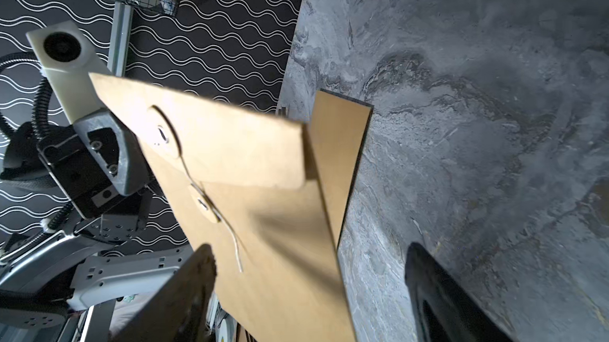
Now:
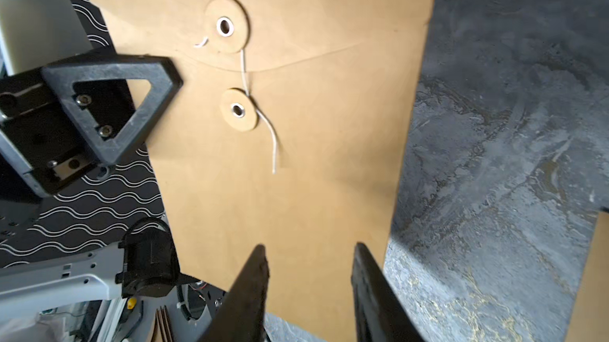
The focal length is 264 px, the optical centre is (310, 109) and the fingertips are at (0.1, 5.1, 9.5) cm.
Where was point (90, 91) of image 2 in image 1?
[100, 137]
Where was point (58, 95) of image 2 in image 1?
[84, 142]
